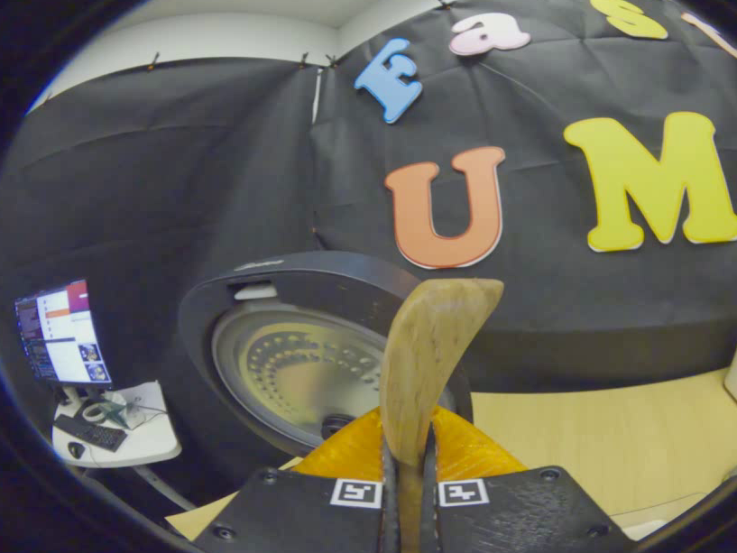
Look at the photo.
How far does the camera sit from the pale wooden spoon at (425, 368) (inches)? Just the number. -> 3.4
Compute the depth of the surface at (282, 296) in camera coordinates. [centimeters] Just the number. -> 13.4
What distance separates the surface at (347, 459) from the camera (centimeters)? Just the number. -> 8.3
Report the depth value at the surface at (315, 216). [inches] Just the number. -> 35.7
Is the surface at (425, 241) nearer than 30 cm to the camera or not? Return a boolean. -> False
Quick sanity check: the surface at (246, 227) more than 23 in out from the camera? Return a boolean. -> True
